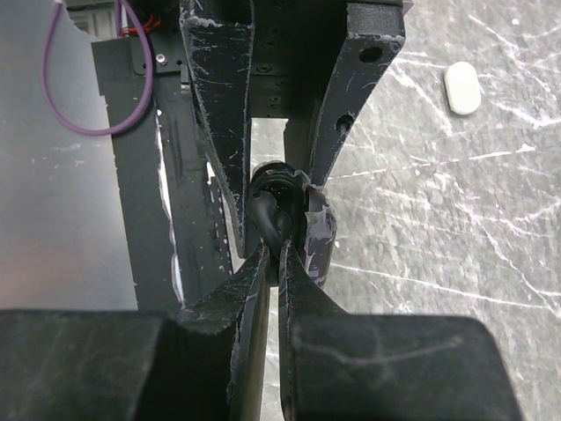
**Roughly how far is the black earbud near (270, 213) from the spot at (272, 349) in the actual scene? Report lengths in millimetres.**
98 mm

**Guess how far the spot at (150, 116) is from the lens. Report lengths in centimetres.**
42 cm

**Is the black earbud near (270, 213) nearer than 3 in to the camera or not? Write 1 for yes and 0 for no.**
0

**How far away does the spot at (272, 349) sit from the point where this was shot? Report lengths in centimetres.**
5 cm

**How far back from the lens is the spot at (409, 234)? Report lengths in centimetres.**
45 cm

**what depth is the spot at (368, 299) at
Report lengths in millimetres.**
442 mm

